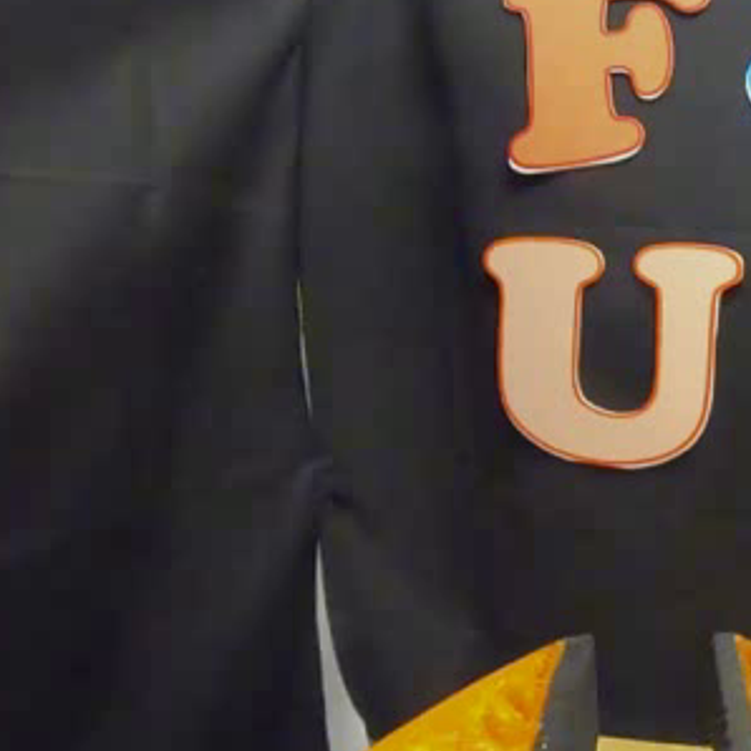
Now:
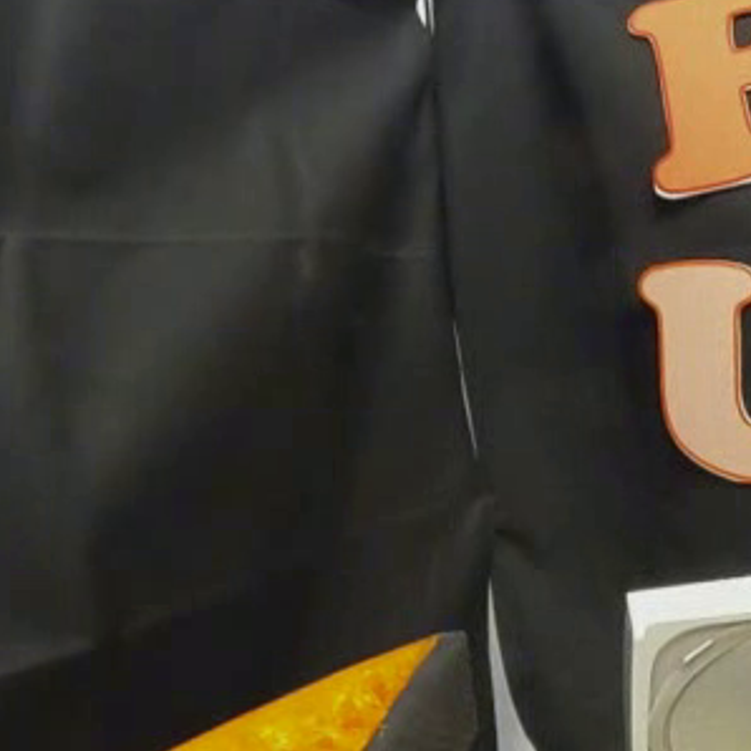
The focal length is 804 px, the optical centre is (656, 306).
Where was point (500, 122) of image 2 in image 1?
[364, 85]
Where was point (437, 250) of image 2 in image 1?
[287, 209]
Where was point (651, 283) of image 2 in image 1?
[496, 256]
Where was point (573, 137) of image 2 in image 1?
[436, 105]
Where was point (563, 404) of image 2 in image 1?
[397, 372]
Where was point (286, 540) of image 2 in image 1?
[115, 493]
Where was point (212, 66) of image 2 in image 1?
[90, 6]
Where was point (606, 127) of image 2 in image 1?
[469, 97]
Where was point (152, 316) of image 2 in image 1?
[0, 255]
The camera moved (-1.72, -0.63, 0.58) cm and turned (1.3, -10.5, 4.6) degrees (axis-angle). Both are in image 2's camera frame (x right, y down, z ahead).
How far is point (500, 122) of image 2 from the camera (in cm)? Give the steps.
In image 1: (364, 85)
Lens distortion: too large to triangulate
Estimated depth ≈ 114.1 cm
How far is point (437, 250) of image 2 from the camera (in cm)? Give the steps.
In image 1: (287, 209)
Lens distortion: too large to triangulate
Estimated depth ≈ 113.5 cm
